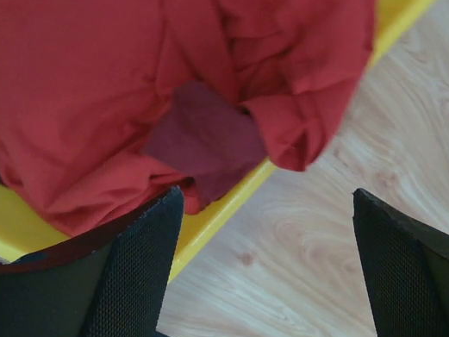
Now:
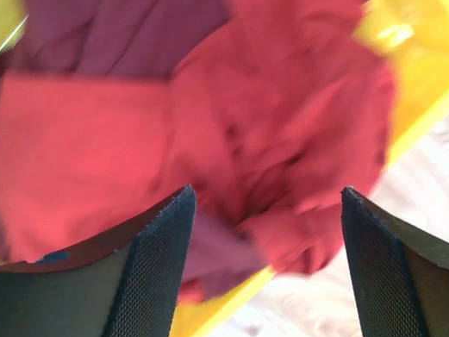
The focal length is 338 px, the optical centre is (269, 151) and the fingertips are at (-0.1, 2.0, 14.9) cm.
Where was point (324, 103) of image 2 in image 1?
out of view
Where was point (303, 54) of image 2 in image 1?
out of view
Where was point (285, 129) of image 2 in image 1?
[278, 13]
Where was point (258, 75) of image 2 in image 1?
out of view
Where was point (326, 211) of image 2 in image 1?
[319, 93]
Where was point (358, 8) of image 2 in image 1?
out of view
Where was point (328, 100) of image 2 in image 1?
out of view
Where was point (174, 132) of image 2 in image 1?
[169, 22]
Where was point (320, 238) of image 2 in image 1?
[314, 121]
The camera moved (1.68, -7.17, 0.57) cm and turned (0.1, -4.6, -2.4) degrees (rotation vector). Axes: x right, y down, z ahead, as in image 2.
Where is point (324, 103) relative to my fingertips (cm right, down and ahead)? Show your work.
Match in image 1: out of view, so can't triangulate
Estimated depth ≈ 20.1 cm
Right of the camera = (x - centre x) × depth / focal length = (324 - 269) × 20.1 / 338 = 3.3 cm
Down from the camera = (y - centre y) × depth / focal length = (103 - 151) × 20.1 / 338 = -2.9 cm
Offset = (right, down, depth) - fingertips = (3.3, -2.9, 20.1) - (-0.1, 2.0, 14.9) = (3.4, -4.9, 5.2) cm
Is that point where the fingertips would close? no
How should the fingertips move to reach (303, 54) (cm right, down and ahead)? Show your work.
Match in image 1: out of view, so can't triangulate
Estimated depth ≈ 20.4 cm
Right of the camera = (x - centre x) × depth / focal length = (303 - 269) × 20.4 / 338 = 2.1 cm
Down from the camera = (y - centre y) × depth / focal length = (54 - 151) × 20.4 / 338 = -5.9 cm
Offset = (right, down, depth) - fingertips = (2.1, -5.9, 20.4) - (-0.1, 2.0, 14.9) = (2.2, -7.9, 5.5) cm
Is that point where the fingertips would close? no
